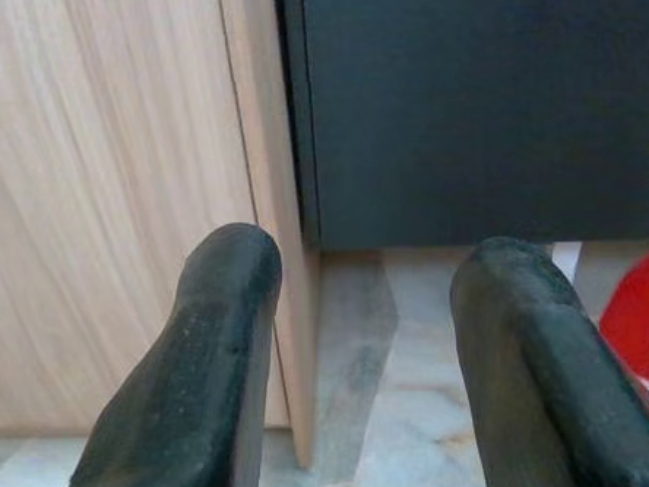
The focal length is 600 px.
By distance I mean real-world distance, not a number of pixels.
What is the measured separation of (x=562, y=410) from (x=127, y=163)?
46.7 cm

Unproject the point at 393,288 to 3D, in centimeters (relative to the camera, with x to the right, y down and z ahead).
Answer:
(11.5, 7.5, 99.4)

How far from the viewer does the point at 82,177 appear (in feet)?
1.616

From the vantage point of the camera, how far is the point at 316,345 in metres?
0.847

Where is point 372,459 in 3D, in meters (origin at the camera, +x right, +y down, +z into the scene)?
(0.060, 0.273, 0.752)

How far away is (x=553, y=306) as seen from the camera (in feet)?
0.248

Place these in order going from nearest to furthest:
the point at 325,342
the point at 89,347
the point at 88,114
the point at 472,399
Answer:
the point at 472,399 < the point at 88,114 < the point at 89,347 < the point at 325,342

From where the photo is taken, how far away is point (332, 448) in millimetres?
768

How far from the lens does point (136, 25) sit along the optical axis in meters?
0.414

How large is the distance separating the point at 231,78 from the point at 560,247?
1.867 ft

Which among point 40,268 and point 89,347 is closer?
point 40,268

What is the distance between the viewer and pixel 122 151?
1.561 feet

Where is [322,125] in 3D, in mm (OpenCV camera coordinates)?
(-3, -127, 634)

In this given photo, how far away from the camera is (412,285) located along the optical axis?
0.997 metres

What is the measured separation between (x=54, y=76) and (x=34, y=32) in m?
0.033

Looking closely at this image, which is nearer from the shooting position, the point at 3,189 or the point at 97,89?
the point at 97,89

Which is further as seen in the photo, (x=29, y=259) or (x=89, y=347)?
(x=89, y=347)

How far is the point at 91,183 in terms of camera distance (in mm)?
495

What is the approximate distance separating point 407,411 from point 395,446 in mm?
57

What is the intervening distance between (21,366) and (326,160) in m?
0.402

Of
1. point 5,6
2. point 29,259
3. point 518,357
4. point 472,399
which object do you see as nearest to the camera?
point 518,357

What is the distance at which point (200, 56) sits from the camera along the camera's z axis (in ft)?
1.398

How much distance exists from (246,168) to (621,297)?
11.42 inches
